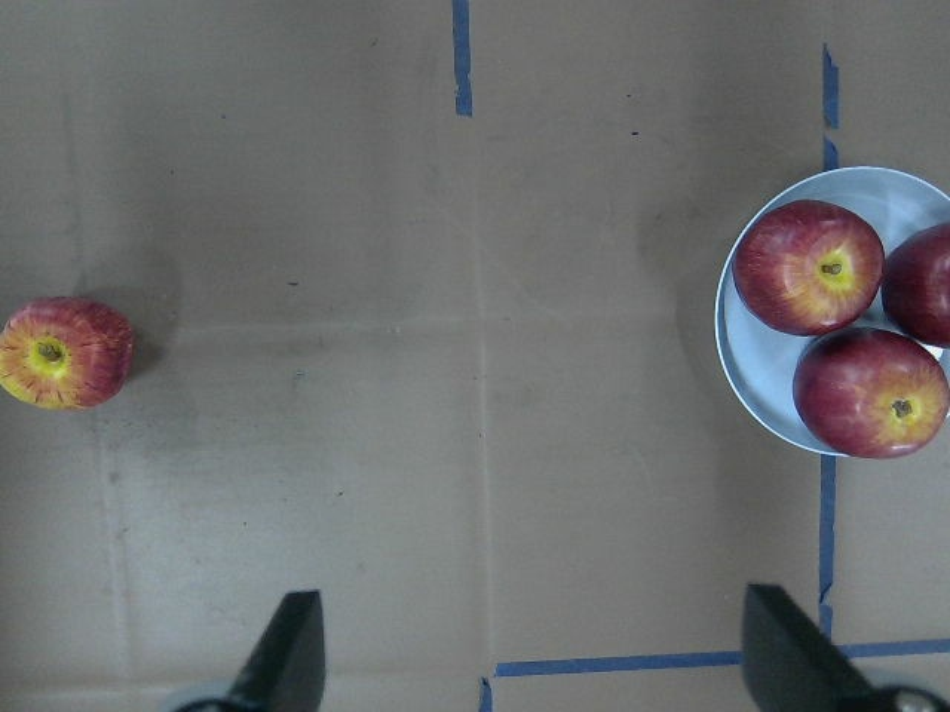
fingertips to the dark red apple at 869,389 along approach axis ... 22.9 centimetres.
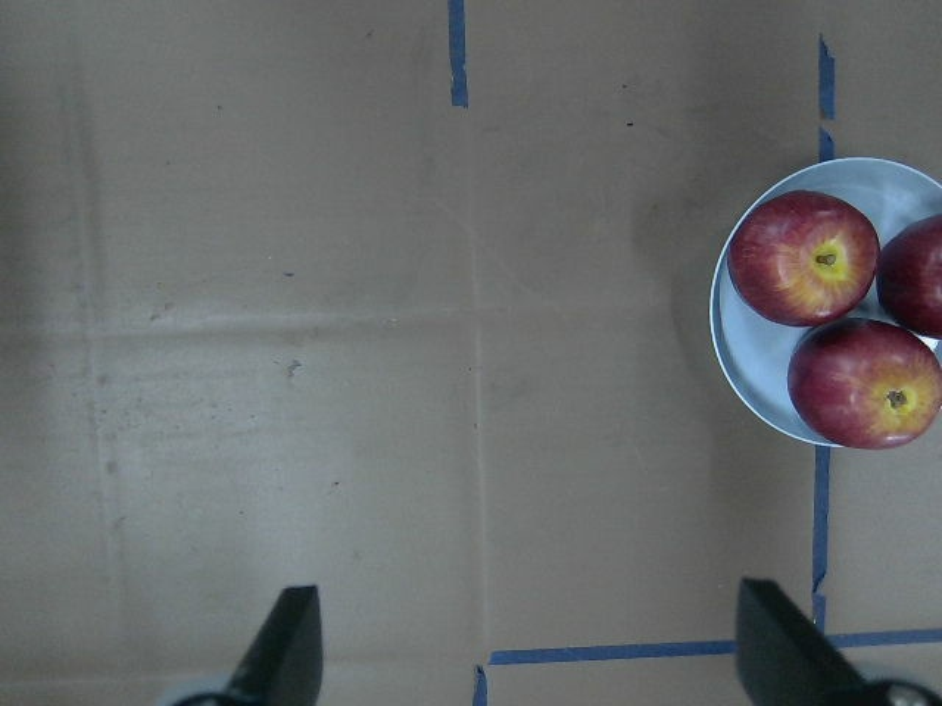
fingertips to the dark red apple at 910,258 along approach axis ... 24.5 centimetres.
